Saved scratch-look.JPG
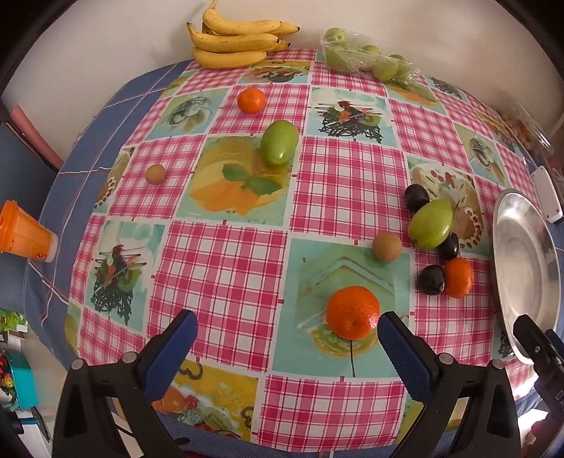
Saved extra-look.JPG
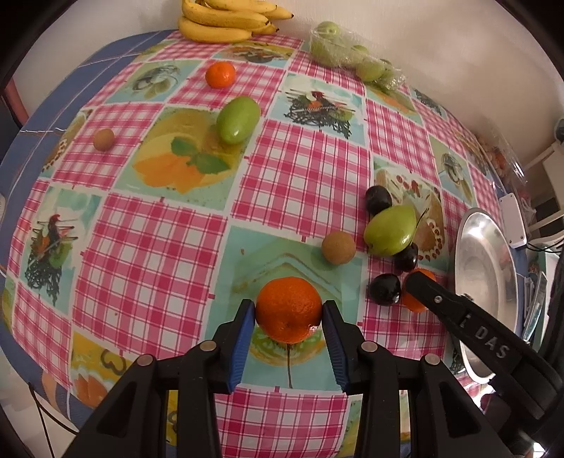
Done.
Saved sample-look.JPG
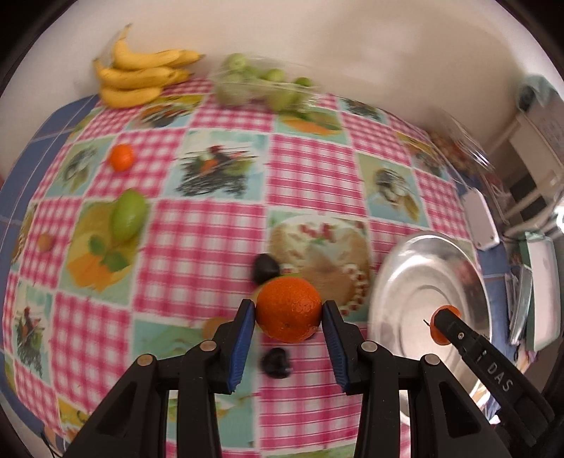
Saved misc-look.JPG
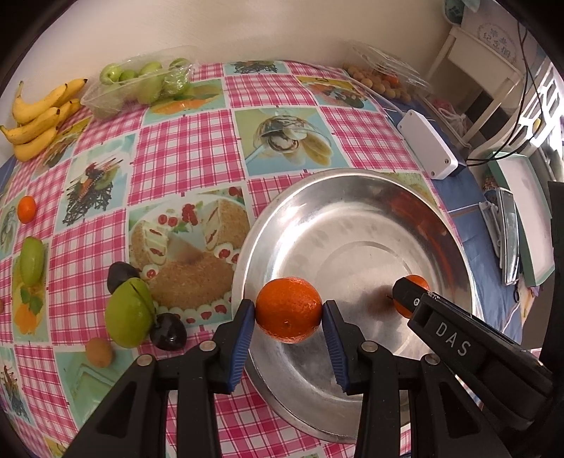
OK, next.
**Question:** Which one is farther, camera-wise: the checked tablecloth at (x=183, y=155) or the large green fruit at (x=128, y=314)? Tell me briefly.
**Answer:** The checked tablecloth is more distant.

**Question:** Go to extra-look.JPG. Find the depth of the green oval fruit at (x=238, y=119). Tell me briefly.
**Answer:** 15.9 cm.

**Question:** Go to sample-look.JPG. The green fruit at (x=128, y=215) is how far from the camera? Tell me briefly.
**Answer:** Maybe 16.5 cm.

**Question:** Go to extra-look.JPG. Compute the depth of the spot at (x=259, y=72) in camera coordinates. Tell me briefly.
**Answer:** It's roughly 22.6 cm from the lens.

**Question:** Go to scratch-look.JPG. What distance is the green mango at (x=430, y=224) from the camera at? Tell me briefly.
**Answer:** Somewhere near 15.5 cm.

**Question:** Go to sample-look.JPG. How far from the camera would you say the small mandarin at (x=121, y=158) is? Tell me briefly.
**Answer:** 19.0 cm or so.

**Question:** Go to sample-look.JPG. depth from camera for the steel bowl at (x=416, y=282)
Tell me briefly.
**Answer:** Roughly 22.8 cm from the viewpoint.

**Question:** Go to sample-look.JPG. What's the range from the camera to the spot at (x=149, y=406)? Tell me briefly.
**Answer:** Close to 4.3 cm.

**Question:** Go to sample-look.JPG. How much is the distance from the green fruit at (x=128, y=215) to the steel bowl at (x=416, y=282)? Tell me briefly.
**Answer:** About 32.4 cm apart.

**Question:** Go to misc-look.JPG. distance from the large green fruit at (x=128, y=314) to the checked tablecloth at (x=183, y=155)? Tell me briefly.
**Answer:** 16.7 cm

